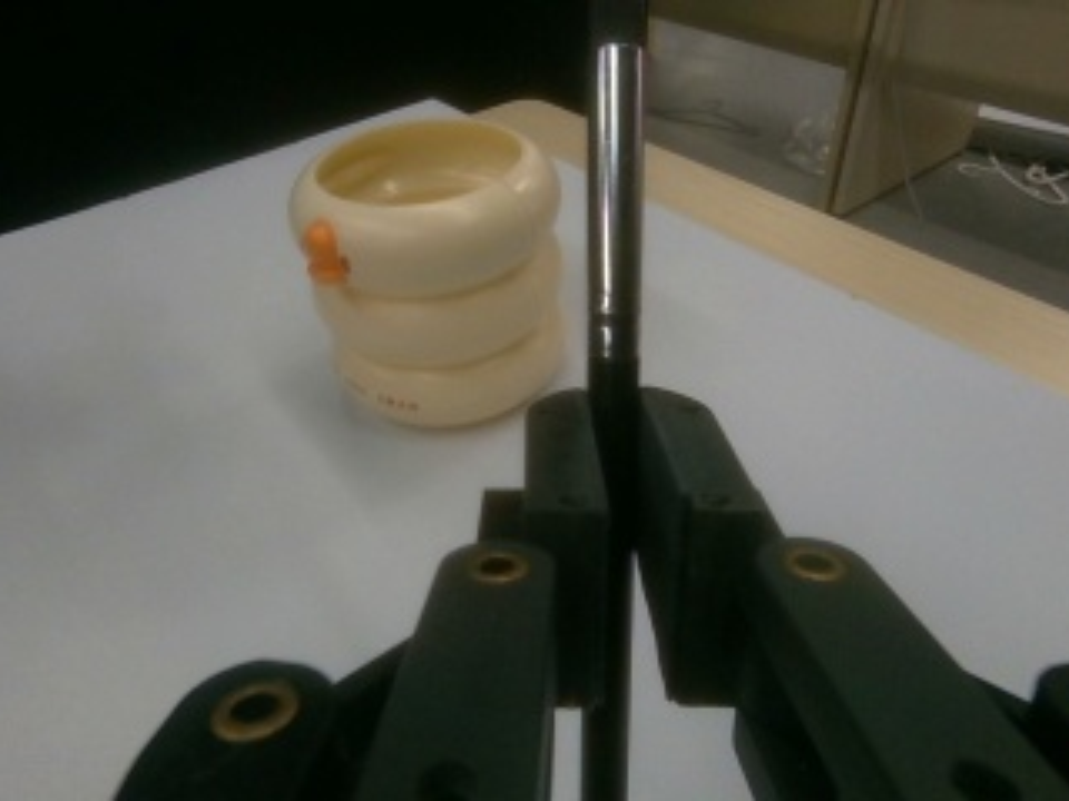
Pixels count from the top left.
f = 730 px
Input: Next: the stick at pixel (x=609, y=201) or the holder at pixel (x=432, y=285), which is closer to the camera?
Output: the stick
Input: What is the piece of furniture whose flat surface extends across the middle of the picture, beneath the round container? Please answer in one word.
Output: Table
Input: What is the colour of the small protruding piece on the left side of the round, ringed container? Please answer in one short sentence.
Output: The small protruding piece is orange.
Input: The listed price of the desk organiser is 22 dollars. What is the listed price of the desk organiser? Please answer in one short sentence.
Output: The listed price of the desk organiser is 22 dollars.
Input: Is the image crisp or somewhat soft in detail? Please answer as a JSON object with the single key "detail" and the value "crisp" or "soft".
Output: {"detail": "soft"}
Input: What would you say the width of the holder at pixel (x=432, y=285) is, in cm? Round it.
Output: about 9 centimeters
